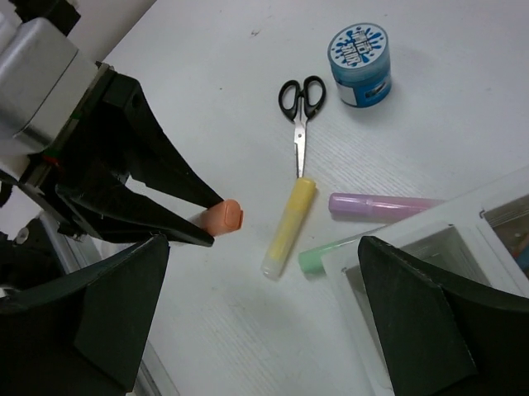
Could the gripper sweep through the whole left half of the photo and hit the blue tin at (359, 49)? no
Does the left half of the photo contain more or less of the white organizer at (455, 235) than the right half? less
